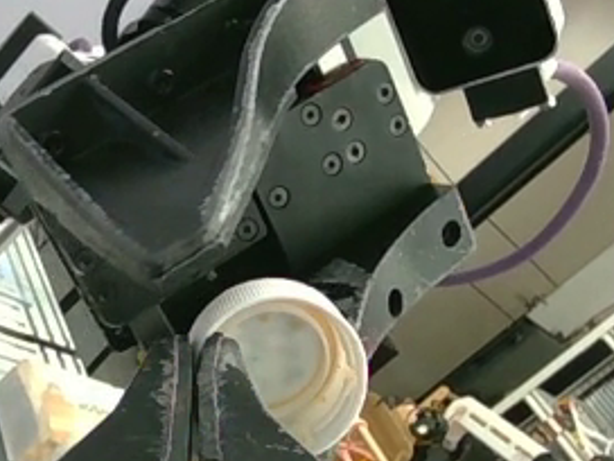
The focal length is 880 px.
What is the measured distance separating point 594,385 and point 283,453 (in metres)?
4.052

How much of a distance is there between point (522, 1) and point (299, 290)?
0.134 m

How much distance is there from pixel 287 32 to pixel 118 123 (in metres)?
0.045

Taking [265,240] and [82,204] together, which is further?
[265,240]

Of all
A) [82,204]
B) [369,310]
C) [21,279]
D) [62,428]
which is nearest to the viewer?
[82,204]

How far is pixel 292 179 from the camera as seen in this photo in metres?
0.232

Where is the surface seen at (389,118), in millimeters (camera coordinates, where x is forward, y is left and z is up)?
(247, -22, 31)

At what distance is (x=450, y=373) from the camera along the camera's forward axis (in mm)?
4495

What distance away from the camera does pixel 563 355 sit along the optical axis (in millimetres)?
3962

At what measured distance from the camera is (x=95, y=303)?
216 mm

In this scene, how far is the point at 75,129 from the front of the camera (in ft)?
0.634

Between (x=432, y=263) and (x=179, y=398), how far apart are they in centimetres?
14.2

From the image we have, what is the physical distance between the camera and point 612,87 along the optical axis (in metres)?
4.196

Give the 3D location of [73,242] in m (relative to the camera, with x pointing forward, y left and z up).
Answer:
(0.207, 0.056, -0.003)

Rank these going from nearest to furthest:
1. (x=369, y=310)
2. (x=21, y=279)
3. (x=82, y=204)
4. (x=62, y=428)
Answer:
(x=82, y=204) < (x=369, y=310) < (x=62, y=428) < (x=21, y=279)

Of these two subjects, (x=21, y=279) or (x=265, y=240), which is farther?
(x=21, y=279)

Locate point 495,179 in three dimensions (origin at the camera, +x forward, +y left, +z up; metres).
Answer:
(4.165, -0.845, 0.230)

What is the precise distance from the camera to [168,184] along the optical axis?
0.162 metres

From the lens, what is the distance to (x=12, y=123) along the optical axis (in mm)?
185

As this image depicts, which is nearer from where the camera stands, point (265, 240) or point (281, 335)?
point (281, 335)

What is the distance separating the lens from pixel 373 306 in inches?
8.75

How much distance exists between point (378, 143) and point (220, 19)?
0.061 meters

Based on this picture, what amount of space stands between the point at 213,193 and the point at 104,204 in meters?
0.022
